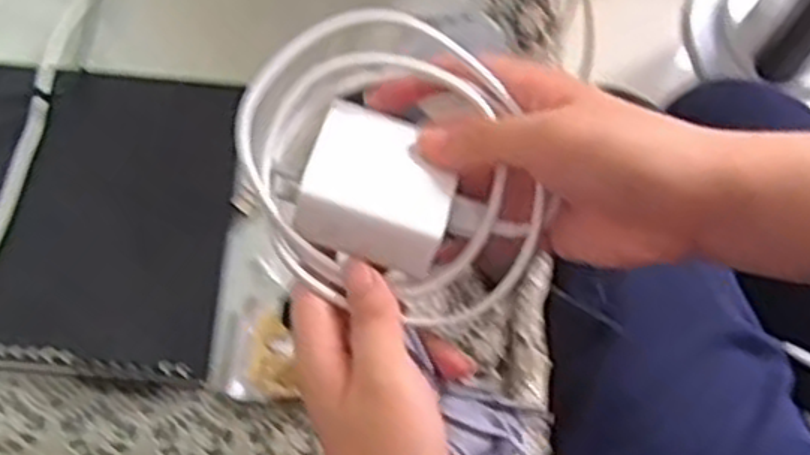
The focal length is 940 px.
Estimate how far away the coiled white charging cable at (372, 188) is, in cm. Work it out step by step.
Endpoints: (412, 16), (415, 326)
True span ≈ 11.9 cm
Apparent span = √((415 - 412)² + (326 - 16)²) = 310 px
Depth = focal length × true span / apparent span = 940 × 11.9 / 310 = 36.1 cm
